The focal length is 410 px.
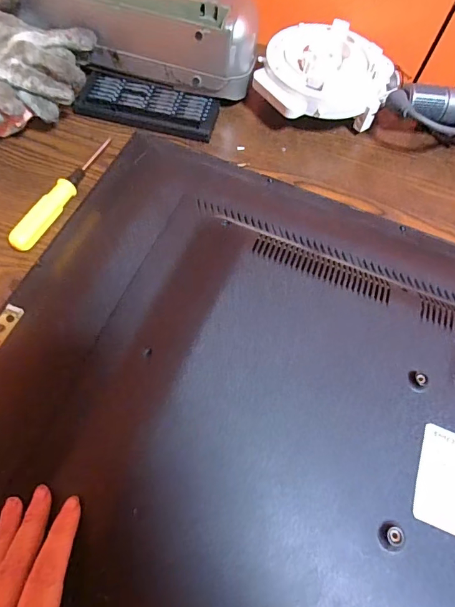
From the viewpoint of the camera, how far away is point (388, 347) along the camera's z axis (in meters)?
0.29

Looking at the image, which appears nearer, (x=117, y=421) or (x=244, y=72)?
(x=117, y=421)

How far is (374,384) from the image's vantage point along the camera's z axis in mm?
275

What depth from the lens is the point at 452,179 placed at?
0.47 m

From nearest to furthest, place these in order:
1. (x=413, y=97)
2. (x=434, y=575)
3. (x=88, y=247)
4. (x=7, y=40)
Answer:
(x=434, y=575) → (x=88, y=247) → (x=7, y=40) → (x=413, y=97)

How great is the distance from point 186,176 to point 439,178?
11.80 inches

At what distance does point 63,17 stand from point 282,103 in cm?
25.2

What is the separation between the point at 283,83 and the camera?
0.45 meters

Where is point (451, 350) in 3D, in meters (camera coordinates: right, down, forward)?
(0.162, 0.034, 0.294)

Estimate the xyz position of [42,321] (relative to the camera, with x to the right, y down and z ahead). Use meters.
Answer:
(-0.146, 0.014, 0.322)

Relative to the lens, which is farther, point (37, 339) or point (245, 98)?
point (245, 98)

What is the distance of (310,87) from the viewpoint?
439 millimetres

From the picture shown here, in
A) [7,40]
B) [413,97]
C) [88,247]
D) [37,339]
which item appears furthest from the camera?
[413,97]

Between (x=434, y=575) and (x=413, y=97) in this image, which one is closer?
(x=434, y=575)

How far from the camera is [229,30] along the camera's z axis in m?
0.41

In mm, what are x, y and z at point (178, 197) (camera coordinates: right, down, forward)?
(-44, -95, 366)

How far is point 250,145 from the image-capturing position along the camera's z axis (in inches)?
18.51

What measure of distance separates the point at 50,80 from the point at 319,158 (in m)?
0.29

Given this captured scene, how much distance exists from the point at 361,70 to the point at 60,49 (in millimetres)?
322

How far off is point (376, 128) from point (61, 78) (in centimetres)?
35.7

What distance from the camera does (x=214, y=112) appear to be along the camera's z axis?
0.47 metres

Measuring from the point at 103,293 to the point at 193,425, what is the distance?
13.1cm

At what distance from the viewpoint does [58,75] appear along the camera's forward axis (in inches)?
15.88
